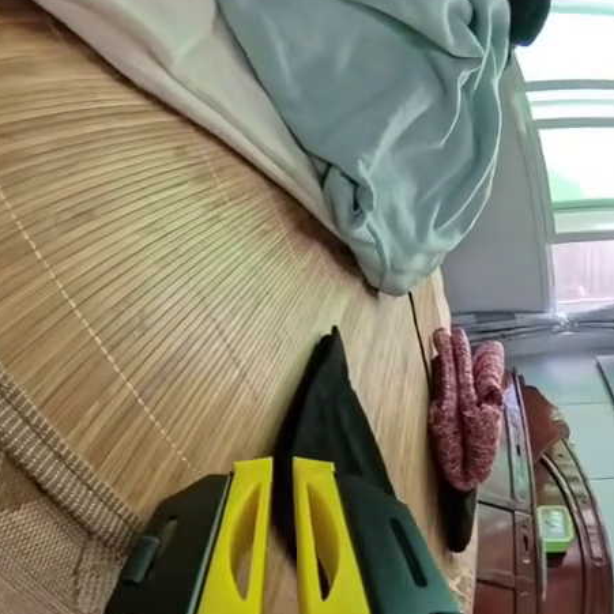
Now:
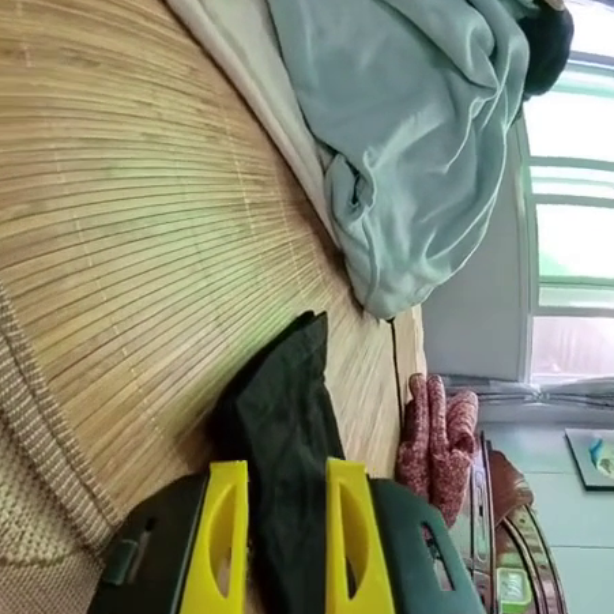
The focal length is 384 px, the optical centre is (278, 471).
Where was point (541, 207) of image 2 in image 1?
[544, 132]
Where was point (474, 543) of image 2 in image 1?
[513, 484]
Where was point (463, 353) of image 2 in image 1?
[486, 289]
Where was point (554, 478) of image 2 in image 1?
[589, 408]
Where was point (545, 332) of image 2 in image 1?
[567, 258]
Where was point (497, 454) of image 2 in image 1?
[530, 389]
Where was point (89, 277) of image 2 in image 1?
[157, 429]
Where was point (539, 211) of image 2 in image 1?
[543, 137]
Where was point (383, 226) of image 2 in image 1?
[387, 219]
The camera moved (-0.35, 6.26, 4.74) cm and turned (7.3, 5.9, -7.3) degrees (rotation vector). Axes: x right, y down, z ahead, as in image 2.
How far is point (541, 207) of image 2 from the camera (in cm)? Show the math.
In image 1: (544, 132)
Lens distortion: too large to triangulate
Depth ≈ 175.3 cm
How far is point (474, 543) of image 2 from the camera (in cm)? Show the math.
In image 1: (513, 484)
Lens distortion: too large to triangulate
Depth ≈ 167.7 cm
